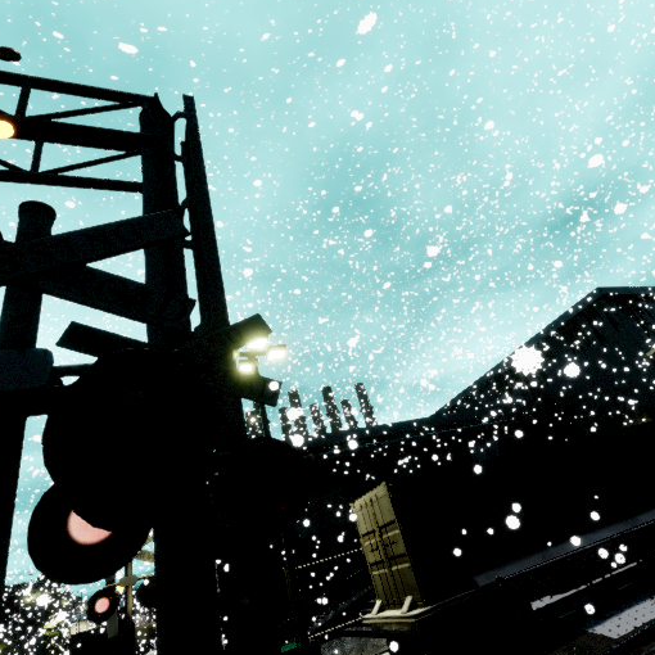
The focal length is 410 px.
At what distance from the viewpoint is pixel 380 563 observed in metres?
11.0

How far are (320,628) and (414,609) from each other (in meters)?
14.2

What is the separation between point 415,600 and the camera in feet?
31.1

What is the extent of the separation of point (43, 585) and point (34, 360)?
7949 cm

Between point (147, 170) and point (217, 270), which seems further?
point (147, 170)

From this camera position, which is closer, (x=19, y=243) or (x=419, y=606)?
(x=19, y=243)

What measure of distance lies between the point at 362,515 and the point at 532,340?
32214 millimetres

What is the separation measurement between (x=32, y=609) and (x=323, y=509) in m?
56.5

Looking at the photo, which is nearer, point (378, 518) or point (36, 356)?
point (36, 356)

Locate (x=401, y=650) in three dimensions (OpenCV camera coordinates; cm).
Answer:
(183, 797, 1047)

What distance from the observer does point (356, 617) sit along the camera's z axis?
69.9ft

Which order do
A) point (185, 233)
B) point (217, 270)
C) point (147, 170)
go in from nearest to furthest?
point (185, 233), point (217, 270), point (147, 170)

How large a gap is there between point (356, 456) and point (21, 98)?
26527 mm

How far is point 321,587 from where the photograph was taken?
24.7m

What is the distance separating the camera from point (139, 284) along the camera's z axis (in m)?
2.56

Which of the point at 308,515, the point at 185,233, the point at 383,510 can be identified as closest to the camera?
the point at 185,233

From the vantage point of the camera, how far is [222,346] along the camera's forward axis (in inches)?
146

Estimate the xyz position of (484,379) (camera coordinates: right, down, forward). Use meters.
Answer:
(16.66, 5.45, 43.69)

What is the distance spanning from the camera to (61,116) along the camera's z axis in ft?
16.4

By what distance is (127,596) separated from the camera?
11.4m

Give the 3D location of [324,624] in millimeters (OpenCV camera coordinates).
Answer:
(-153, 14515, 20685)

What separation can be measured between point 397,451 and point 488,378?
18.5 meters

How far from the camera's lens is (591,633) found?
9.54 m
